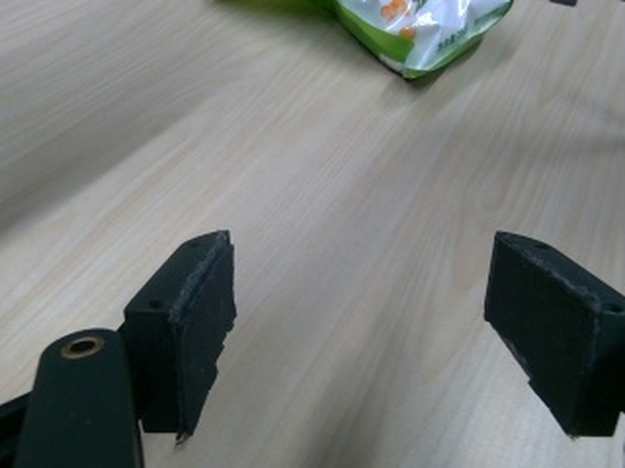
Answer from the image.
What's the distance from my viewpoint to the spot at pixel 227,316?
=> The camera is 9.6 cm from the spot at pixel 227,316.
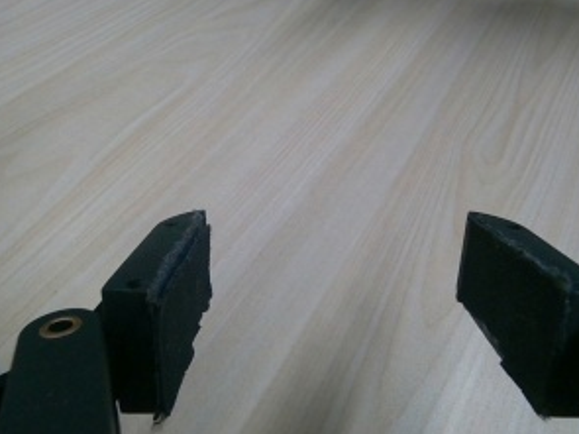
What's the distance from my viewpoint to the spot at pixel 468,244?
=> The camera is 9.7 cm from the spot at pixel 468,244.
